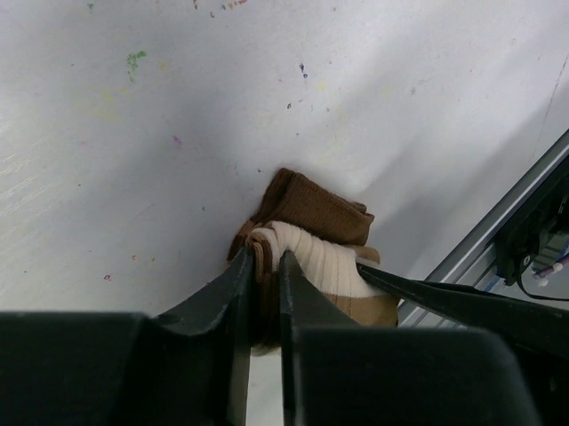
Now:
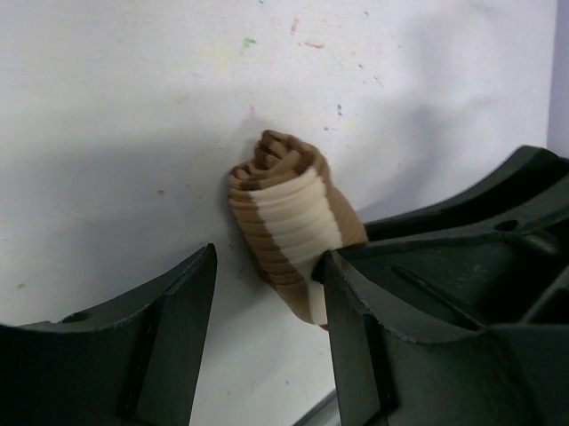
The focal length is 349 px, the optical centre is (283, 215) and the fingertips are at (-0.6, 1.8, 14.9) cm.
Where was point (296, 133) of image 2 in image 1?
[246, 133]
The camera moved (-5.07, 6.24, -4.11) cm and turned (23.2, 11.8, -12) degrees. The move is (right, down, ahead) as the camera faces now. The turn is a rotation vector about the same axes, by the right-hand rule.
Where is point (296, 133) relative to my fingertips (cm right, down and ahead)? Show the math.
In image 1: (246, 133)
Lens distortion: small
Corrected for the turn = (246, 133) rotated by (-23.2, -11.8, 12) degrees = (175, 262)
Parallax in y = 262 - 133 = 129 px
Pixels from centre = 262 - 215 = 47 px
Depth = (focal length * move down - pixels from centre * move ahead) / parallax = (349 * 6.24 - 47 * (-4.11)) / 129 = (2177.76 - (-193.17)) / 129 = 2370.93 / 129 = 18.4 cm
Right of the camera = (x - centre x) * depth / focal length = (296 - 283) * 18.4 / 349 = 0.7 cm
Down from the camera = (y - centre y) * depth / focal length = (133 - 215) * 18.4 / 349 = -4.3 cm
Offset = (right, down, depth) - fingertips = (0.7, -4.3, 18.4) - (-0.6, 1.8, 14.9) = (1.3, -6.1, 3.5) cm
Is that point where the fingertips would close? no
